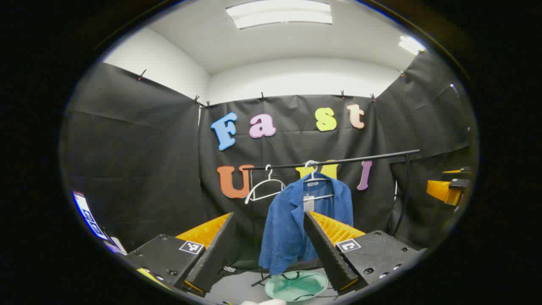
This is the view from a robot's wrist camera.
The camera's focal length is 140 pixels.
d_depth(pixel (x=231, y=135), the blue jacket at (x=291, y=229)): 588 mm.
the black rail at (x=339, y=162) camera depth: 482 mm.
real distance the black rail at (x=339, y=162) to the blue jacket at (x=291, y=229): 368 mm.
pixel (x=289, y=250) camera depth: 484 mm.
